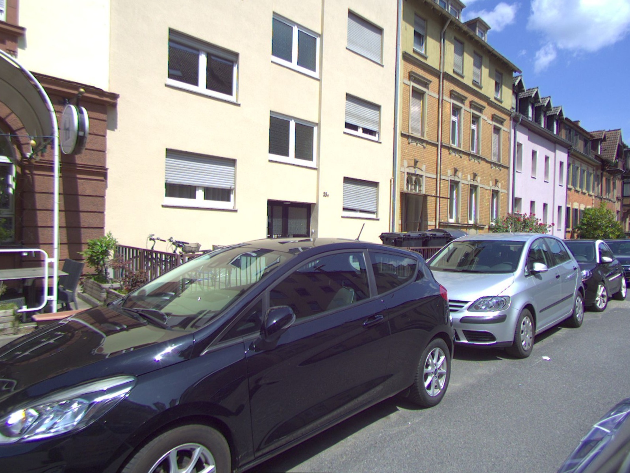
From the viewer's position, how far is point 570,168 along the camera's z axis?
1176 inches

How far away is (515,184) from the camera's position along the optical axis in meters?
22.9

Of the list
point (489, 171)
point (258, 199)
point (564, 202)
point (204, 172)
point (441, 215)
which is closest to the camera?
point (204, 172)

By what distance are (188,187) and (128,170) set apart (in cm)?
169

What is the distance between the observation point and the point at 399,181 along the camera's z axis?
603 inches

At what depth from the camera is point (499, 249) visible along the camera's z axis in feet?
26.0

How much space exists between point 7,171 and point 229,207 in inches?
187

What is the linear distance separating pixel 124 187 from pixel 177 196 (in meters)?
1.30

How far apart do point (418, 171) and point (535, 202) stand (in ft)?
45.6

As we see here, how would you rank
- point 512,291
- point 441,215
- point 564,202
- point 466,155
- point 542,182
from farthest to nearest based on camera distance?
point 564,202 > point 542,182 > point 466,155 > point 441,215 > point 512,291

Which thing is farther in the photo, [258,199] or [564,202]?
[564,202]

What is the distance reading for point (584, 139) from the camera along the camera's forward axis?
34219 mm

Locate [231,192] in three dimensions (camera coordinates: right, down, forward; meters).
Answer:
(-2.25, -1.14, 10.37)

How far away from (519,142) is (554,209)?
23.7ft

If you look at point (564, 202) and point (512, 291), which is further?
point (564, 202)

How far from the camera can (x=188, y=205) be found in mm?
9342

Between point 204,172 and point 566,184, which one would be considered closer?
point 204,172

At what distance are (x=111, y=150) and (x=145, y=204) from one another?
130 cm

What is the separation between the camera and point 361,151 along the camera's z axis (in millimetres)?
13709

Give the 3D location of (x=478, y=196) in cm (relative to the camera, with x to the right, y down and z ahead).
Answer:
(809, -190, 1992)

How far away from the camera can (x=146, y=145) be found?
8.61m

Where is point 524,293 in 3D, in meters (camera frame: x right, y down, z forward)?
(2.62, 0.69, 5.10)

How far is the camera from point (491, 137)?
2098cm
